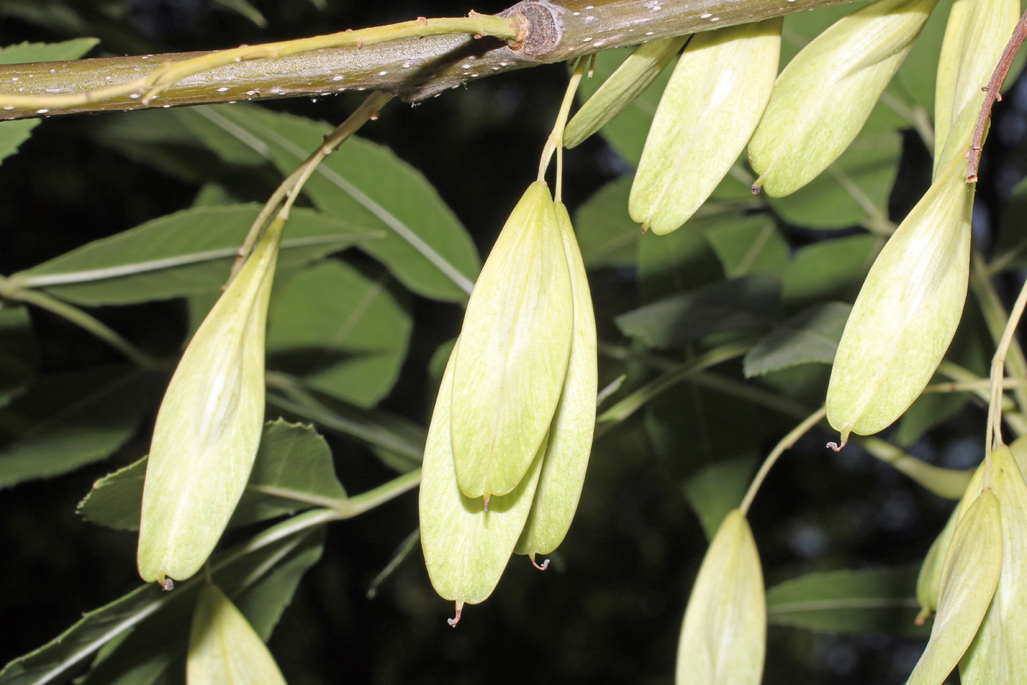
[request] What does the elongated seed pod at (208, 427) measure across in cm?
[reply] Approximately 1.1 cm.
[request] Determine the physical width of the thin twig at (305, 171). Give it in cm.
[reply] I'd estimate 0.2 cm.
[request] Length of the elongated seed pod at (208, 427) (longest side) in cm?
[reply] Roughly 4.0 cm at its longest.
